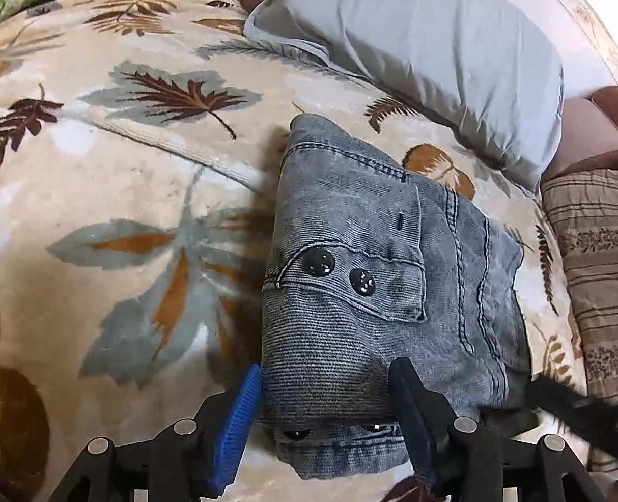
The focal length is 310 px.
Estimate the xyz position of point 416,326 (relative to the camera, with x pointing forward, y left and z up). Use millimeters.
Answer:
(188, -68, -47)

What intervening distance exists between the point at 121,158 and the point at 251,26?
16.20 inches

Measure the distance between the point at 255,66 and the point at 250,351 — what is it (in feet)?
1.255

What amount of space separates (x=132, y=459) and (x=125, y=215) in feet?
0.594

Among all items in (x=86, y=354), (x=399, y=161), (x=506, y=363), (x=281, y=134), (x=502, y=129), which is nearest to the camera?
(x=86, y=354)

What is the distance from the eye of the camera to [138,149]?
0.228 meters

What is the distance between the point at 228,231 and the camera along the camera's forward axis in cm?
23.3

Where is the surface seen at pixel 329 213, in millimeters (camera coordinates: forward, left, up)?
(203, -13, 25)

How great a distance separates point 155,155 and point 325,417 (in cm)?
23.0

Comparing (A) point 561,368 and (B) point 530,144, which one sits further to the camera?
(B) point 530,144

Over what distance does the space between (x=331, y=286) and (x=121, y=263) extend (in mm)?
136

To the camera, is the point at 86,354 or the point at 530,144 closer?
the point at 86,354

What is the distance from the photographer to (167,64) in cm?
31.8

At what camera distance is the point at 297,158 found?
0.240 m

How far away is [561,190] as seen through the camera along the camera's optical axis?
0.783m

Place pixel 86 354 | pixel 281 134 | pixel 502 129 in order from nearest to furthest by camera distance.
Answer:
pixel 86 354
pixel 281 134
pixel 502 129

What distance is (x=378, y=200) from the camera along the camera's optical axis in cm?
23.4

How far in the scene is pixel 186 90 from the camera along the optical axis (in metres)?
0.298

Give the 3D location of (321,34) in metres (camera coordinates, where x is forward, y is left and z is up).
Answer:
(0.479, -0.019, 0.398)

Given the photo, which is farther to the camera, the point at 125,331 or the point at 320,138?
the point at 320,138

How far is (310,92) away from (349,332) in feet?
1.198

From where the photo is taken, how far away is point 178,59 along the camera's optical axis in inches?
13.08

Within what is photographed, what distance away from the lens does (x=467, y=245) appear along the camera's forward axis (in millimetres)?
265
